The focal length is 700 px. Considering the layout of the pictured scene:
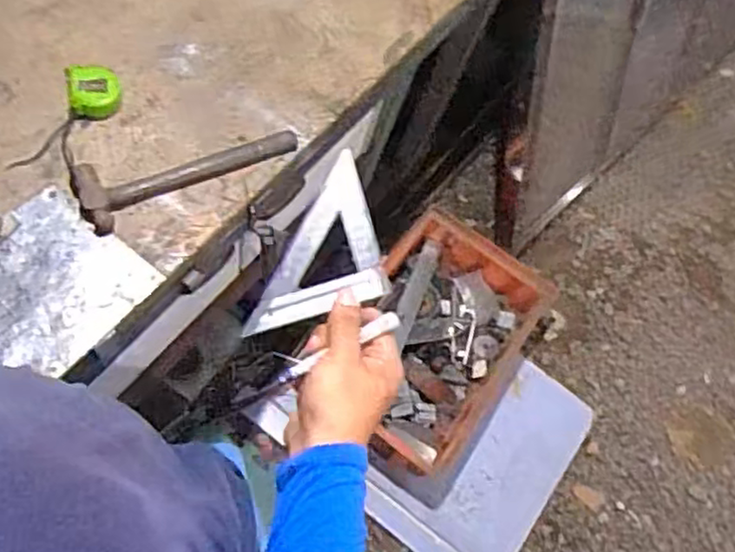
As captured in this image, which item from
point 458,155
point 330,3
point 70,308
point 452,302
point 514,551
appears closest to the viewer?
point 70,308

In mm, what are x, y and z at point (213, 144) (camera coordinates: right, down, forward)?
(-203, -173, 920)

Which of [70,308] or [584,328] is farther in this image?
[584,328]

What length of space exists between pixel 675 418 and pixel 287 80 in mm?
1382

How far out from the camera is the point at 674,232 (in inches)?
79.99

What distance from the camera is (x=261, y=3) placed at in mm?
1007

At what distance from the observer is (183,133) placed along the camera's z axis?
920mm

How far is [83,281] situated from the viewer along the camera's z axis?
81.7 centimetres

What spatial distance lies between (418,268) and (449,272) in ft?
0.26

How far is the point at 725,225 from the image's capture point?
2087mm

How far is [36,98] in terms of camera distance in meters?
0.88

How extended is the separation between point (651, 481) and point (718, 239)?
77.0 centimetres

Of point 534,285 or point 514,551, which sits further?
point 534,285

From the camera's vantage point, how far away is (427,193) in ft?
6.48

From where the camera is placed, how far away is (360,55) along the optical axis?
1027 mm

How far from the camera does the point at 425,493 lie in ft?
5.27

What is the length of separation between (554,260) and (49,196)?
4.777 feet

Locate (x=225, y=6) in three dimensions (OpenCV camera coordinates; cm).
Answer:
(-20.3, -38.3, 99.3)

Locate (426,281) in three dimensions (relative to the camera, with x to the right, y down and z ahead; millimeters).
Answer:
(148, 14, 1756)

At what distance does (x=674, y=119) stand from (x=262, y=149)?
170.2cm

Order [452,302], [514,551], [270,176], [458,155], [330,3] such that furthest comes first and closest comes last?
1. [458,155]
2. [452,302]
3. [514,551]
4. [330,3]
5. [270,176]

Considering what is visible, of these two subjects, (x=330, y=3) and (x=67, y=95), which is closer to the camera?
(x=67, y=95)

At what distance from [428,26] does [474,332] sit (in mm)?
840
